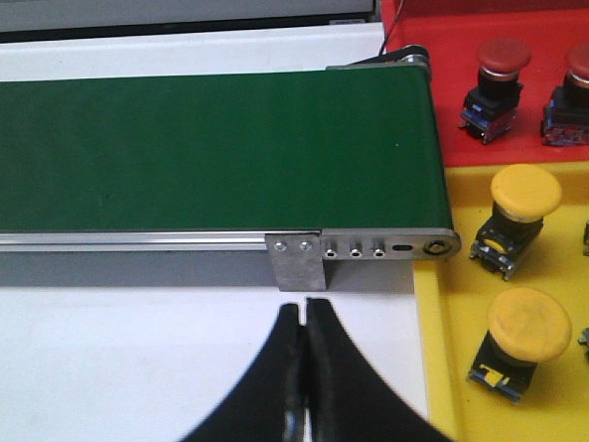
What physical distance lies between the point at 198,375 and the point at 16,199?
16.6 cm

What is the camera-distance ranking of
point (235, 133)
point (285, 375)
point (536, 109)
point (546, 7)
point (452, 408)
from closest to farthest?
point (285, 375) → point (452, 408) → point (235, 133) → point (536, 109) → point (546, 7)

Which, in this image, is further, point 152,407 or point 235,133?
point 235,133

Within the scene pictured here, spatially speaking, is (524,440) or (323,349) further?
(524,440)

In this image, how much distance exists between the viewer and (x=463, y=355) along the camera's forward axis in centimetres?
30.7

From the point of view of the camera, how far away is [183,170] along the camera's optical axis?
12.89 inches

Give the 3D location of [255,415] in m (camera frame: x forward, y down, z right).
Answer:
(0.071, 0.027, -0.005)

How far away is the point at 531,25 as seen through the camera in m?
0.491

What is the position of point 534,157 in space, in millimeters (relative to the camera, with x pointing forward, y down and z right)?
(355, -46, 175)

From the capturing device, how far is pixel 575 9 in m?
0.496

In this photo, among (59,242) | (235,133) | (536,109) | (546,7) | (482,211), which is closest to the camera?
(59,242)

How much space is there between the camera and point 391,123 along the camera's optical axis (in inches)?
13.16

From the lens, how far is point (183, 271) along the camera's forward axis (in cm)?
36.7

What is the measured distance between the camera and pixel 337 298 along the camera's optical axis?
0.341 metres

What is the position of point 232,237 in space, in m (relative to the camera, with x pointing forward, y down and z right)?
(0.298, 0.010, -0.037)

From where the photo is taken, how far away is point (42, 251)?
321 mm

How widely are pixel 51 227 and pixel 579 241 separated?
0.353 metres

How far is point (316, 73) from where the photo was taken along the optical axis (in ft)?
1.219

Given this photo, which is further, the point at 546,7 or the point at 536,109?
the point at 546,7

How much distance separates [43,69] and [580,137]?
53.2 cm

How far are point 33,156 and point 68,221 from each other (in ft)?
0.241

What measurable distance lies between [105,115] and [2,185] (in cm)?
8.4
